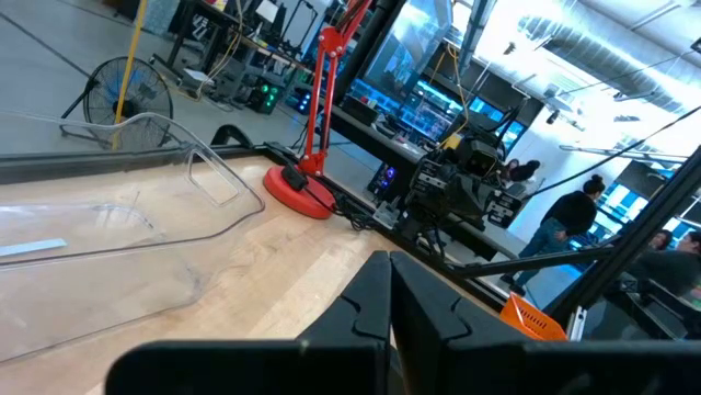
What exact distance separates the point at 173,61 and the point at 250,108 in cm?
91.4

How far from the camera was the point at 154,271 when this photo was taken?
0.324m

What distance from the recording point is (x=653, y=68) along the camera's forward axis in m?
3.782

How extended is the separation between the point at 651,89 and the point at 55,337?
5.242 metres

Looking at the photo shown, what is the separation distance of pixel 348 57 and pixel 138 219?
0.827 metres

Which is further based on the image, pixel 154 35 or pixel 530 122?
pixel 530 122

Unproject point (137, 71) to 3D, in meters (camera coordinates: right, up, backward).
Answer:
(-1.113, 0.667, -1.811)

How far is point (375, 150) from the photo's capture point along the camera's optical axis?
117.6cm

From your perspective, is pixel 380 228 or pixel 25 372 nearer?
pixel 25 372

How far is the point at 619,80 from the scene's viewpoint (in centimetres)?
400.5

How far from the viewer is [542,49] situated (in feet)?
14.885

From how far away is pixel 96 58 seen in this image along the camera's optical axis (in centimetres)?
279.6

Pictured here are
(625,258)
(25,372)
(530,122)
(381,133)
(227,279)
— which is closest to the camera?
(25,372)

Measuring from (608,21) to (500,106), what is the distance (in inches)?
56.76

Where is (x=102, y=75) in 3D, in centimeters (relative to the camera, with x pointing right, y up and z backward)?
(-131.1, 65.8, -183.3)

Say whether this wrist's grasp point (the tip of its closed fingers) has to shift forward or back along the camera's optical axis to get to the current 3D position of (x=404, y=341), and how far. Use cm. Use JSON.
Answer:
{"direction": "back", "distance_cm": 2.5}

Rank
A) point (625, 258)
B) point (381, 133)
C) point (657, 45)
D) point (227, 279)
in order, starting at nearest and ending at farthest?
1. point (227, 279)
2. point (625, 258)
3. point (381, 133)
4. point (657, 45)

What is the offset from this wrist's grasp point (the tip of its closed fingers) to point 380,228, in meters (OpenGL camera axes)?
(0.047, -0.038, -0.633)

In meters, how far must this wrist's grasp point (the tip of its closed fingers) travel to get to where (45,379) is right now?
0.232

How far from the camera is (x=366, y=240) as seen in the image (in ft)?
2.189

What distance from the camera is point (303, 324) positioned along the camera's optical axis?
37.1 centimetres

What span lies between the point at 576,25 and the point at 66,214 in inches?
195.23

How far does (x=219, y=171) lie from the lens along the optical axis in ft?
1.884

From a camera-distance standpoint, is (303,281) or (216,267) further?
(303,281)

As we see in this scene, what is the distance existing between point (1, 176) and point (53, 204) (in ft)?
0.154

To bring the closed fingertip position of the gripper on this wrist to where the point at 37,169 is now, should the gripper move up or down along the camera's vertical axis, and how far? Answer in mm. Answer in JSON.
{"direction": "up", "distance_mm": 51}

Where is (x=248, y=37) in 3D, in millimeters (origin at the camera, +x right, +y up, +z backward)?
(-1070, 1659, -3585)
